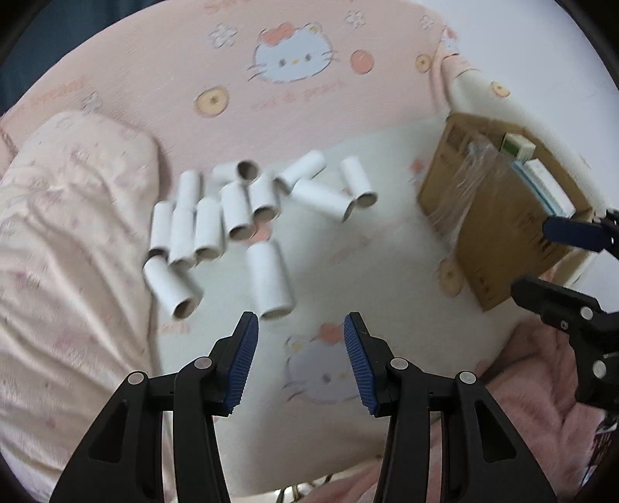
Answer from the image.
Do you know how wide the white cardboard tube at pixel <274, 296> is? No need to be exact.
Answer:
Roughly 2 inches
